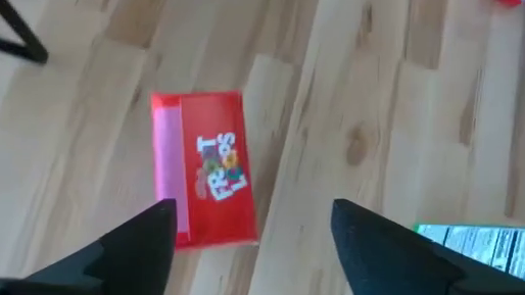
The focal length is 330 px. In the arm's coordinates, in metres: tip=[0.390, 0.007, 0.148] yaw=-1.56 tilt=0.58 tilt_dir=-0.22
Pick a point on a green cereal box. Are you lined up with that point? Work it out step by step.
Green cereal box: at (509, 247)
Going straight down, the gripper lands at: (239, 219)
Gap right in the image ≈ 0.174 m
Gap up in the image ≈ -0.017 m
Image right, in the arm's axes = (cos(yaw), sin(yaw)) = (cos(-1.56), sin(-1.56)) = (0.011, -1.000)
Image up, in the arm's axes = (-sin(yaw), cos(yaw)) = (1.000, 0.011)
Move = gap right × image right + gap up × image up = 0.174 × (0.011, -1.000) + (-0.017) × (1.000, 0.011) = (-0.015, -0.174) m
New position = tip + move = (0.390, 0.007) + (-0.015, -0.174) = (0.375, -0.167) m
Length of the move = √((-0.015)² + (-0.174)²) = 0.175 m
Lined up (within 0.02 m)? 0.175 ≥ 0.02, so no
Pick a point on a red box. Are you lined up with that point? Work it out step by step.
Red box: at (202, 177)
Going straight down, the gripper lands at: (239, 219)
Gap right in the image ≈ -0.017 m
Gap up in the image ≈ 0.018 m
Image right, in the arm's axes = (cos(yaw), sin(yaw)) = (cos(-1.56), sin(-1.56)) = (0.011, -1.000)
Image up, in the arm's axes = (-sin(yaw), cos(yaw)) = (1.000, 0.011)
Move = gap right × image right + gap up × image up = -0.017 × (0.011, -1.000) + 0.018 × (1.000, 0.011) = (0.018, 0.017) m
New position = tip + move = (0.390, 0.007) + (0.018, 0.017) = (0.408, 0.024) m
Length of the move = √(0.018² + 0.017²) = 0.025 m
Lined up (within 0.02 m)? 0.025 ≥ 0.02, so no
